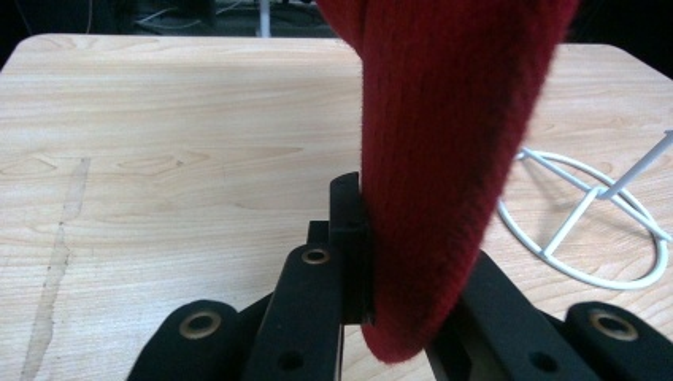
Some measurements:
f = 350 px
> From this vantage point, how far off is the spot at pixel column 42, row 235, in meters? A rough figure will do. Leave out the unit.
0.20
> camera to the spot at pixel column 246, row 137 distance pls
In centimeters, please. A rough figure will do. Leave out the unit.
28
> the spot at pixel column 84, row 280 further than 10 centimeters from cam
yes
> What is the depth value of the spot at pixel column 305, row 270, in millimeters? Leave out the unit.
70
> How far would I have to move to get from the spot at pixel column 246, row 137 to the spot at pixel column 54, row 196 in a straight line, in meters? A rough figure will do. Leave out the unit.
0.13
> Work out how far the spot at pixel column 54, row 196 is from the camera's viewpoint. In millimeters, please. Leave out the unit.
216
